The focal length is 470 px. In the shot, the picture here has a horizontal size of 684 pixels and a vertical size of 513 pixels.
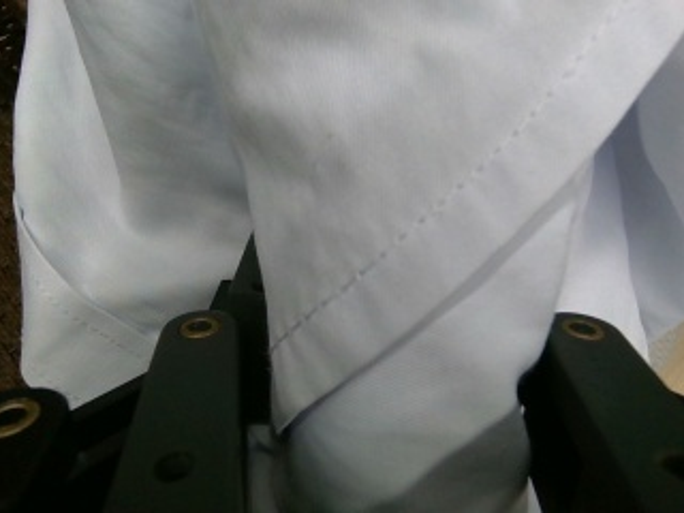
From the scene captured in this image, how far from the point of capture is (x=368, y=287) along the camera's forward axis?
0.206 feet

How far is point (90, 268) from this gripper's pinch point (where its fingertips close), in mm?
68

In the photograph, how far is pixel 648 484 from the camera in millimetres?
49

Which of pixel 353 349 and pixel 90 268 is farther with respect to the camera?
pixel 90 268

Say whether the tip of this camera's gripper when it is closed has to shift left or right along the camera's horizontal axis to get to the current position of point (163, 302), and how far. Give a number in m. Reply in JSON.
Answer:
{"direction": "left", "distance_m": 0.049}

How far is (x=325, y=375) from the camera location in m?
0.067

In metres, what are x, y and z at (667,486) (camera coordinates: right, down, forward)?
(0.034, 0.024, 0.048)

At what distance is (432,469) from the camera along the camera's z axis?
6.7 cm

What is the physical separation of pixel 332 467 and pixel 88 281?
0.273ft

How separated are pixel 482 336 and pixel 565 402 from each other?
1.4 centimetres

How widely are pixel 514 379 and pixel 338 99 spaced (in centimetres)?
4.7

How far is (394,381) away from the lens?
6.5cm

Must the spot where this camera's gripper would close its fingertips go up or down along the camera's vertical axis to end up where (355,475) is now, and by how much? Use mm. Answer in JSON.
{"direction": "down", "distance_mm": 37}

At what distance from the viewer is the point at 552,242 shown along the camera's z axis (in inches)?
2.52

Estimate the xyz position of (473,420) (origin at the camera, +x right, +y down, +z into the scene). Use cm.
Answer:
(1.9, 2.4, 6.7)

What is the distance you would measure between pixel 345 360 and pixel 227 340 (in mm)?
21

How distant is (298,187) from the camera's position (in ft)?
0.219

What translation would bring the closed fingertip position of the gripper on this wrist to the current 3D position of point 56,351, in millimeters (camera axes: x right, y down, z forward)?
(-76, 29, 9)

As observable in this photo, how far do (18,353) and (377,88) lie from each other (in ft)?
1.058

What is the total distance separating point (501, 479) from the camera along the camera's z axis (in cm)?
6.9

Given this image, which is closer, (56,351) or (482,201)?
(482,201)

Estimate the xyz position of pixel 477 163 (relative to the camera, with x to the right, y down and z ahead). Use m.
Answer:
(0.017, -0.012, 0.058)

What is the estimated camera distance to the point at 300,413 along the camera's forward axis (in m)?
0.071
